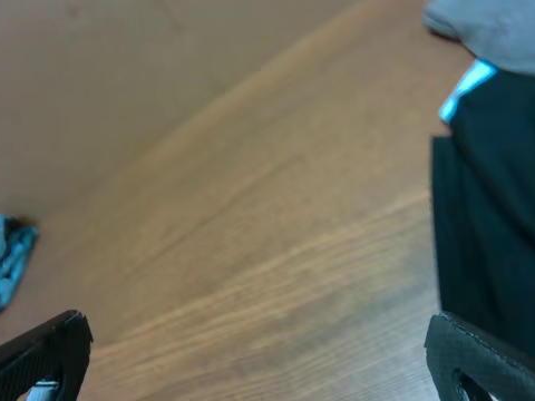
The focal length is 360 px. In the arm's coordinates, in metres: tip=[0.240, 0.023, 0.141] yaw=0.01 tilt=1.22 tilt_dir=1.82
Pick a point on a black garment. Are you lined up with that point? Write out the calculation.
Black garment: pixel (524, 163)
Spot straight below the gripper: below the picture
Error right in the picture ≈ 0.105 m
Error up in the picture ≈ 0.123 m
Picture right, in the arm's axes = (cos(yaw), sin(yaw)) = (cos(0.01), sin(0.01)) = (1.000, 0.010)
Picture up, in the arm's axes = (-sin(yaw), cos(yaw)) = (-0.010, 1.000)
Move = error right × picture right + error up × picture up = 0.105 × (1.000, 0.010) + 0.123 × (-0.010, 1.000) = (0.104, 0.124) m
Goal = tip + move = (0.240, 0.023) + (0.104, 0.124) = (0.344, 0.147) m
Distance to move = √(0.104² + 0.124²) = 0.162 m
Lined up (within 0.02 m)? 0.162 ≥ 0.02, so no
